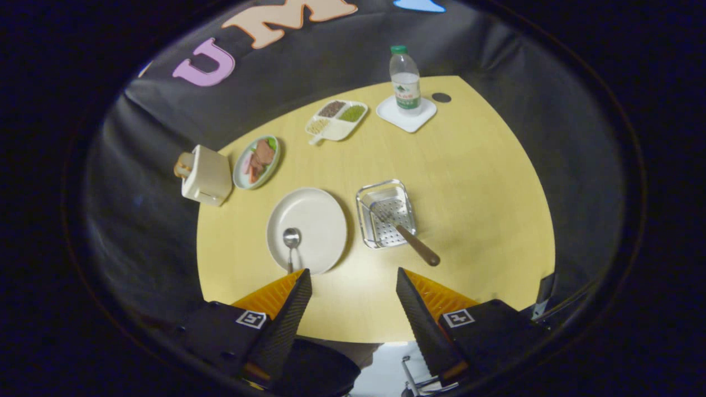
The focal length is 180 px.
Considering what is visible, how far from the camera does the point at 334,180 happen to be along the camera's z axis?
425 millimetres

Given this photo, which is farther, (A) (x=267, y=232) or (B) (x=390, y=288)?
(A) (x=267, y=232)

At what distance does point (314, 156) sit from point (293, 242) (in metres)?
0.26

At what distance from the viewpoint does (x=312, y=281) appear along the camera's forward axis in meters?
0.35

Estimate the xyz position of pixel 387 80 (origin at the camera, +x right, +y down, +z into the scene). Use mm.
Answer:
(126, -529, 558)

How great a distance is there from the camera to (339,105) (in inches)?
20.07

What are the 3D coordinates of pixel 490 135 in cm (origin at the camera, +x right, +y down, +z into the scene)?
(34.1, -18.7, 33.7)

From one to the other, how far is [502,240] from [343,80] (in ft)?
2.51

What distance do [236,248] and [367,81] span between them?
80.8 centimetres

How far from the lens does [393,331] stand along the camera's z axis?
259 mm

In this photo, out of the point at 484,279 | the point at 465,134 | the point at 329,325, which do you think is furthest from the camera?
the point at 465,134

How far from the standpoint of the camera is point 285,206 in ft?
1.38

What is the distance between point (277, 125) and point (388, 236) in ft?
1.99

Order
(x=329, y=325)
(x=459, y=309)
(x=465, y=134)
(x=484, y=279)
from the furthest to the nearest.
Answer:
(x=465, y=134) > (x=329, y=325) > (x=484, y=279) > (x=459, y=309)

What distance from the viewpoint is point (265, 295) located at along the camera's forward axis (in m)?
0.09

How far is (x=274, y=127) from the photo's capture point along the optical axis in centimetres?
61.4

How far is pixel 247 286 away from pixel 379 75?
35.89 inches

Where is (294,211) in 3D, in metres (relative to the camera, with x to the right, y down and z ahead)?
(-0.137, 0.034, 0.417)

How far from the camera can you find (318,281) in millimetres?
347

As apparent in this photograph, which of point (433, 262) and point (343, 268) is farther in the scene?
point (343, 268)

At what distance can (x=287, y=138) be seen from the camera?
21.70 inches

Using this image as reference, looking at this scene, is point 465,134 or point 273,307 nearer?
point 273,307

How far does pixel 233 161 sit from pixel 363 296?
72.2cm
